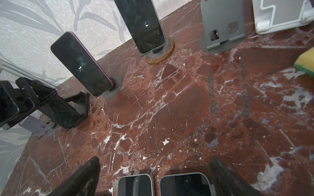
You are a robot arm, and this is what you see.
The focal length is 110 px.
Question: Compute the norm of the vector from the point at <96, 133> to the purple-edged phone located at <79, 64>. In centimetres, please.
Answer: Roughly 17.3 cm

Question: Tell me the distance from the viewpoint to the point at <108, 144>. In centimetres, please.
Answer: Roughly 26.7 cm

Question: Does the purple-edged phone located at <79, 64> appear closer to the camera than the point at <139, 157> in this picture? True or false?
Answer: False

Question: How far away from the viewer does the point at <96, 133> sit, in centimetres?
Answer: Roughly 30.7 cm

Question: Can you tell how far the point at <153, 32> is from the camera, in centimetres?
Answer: Roughly 24.8 cm

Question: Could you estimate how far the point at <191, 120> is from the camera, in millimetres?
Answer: Roughly 195 mm

